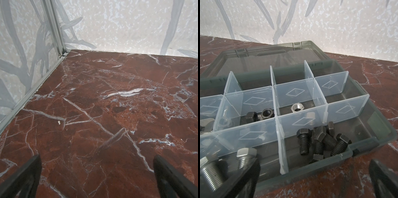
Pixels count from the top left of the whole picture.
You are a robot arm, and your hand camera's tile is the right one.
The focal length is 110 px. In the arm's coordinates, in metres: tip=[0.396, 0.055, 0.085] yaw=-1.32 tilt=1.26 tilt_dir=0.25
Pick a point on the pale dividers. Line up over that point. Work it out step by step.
Pale dividers: pixel (301, 120)
Where the gripper would land: (311, 173)
Gap right in the image ≈ -0.015 m
Gap up in the image ≈ 0.066 m
Image right, in the arm's axes = (cos(yaw), sin(yaw)) = (cos(-1.32), sin(-1.32)) = (0.248, -0.969)
Image up, in the arm's axes = (-sin(yaw), cos(yaw)) = (0.969, 0.248)
Move = gap right × image right + gap up × image up = -0.015 × (0.248, -0.969) + 0.066 × (0.969, 0.248) = (0.060, 0.031) m
New position = tip + move = (0.396, 0.055) + (0.060, 0.031) = (0.456, 0.086) m
Distance to move = √(0.060² + 0.031²) = 0.068 m
Already lined up (within 0.02 m)? 0.068 ≥ 0.02, so no
